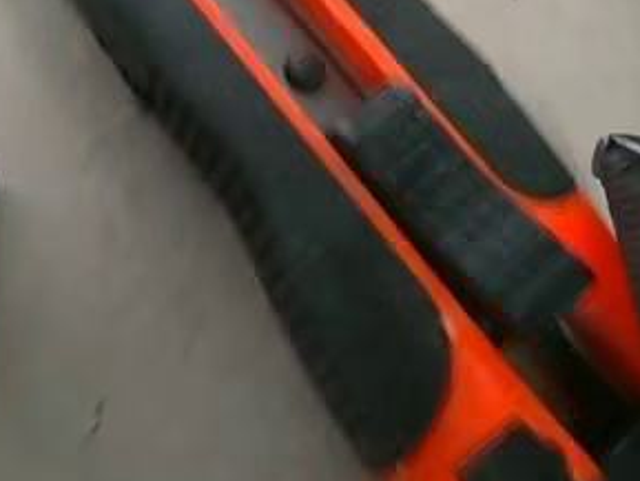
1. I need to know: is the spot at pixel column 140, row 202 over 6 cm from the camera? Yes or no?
yes
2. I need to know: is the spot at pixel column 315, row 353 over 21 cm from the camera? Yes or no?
no
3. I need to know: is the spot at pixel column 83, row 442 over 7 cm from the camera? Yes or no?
yes
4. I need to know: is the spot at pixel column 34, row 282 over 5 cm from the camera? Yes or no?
yes
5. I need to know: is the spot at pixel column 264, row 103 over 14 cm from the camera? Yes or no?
no
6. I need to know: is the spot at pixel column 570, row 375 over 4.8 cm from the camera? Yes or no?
yes
